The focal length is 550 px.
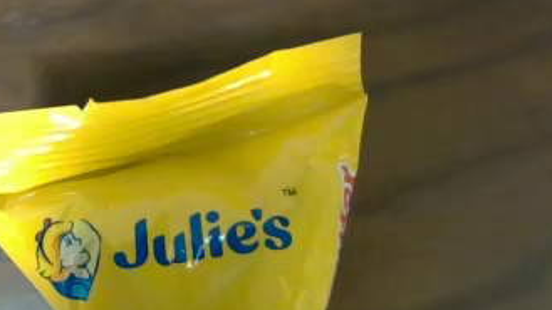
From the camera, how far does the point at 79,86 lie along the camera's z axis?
0.099m

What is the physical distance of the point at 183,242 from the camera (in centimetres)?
7.3

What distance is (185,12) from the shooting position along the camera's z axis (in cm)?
10.2

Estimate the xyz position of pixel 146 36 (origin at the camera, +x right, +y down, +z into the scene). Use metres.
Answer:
(-0.024, -0.022, 0.101)

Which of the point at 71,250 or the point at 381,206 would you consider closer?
the point at 71,250

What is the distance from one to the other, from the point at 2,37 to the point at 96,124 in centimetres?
3.3

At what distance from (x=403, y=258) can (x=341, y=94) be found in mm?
34

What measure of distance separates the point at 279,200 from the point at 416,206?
3.7cm

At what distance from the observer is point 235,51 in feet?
0.337

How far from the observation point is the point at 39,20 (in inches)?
3.89

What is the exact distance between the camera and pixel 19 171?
8.2 centimetres

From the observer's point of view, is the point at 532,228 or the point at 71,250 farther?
the point at 532,228

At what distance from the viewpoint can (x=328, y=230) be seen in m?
0.079

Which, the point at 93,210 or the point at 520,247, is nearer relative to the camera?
the point at 93,210

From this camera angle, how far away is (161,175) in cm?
8.1

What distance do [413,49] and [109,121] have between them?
5.8cm

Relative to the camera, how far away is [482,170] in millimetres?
107

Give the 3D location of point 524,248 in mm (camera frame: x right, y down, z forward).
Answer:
(45, 17, 107)

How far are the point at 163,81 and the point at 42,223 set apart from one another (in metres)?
0.037

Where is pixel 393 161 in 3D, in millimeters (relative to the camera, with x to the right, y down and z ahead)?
(21, 1, 105)
